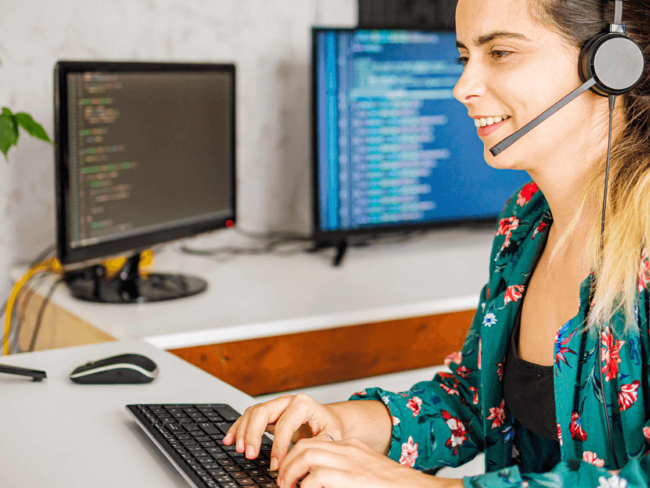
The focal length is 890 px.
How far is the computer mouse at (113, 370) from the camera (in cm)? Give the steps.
Edge pixels: (71, 372), (158, 370)
Real size ≈ 11.2 cm
Size in pixels = √((158 - 71)² + (372 - 370)²) = 87 px
Distance = focal length × real size / size in pixels = 890 × 11.2 / 87 = 114.6 cm
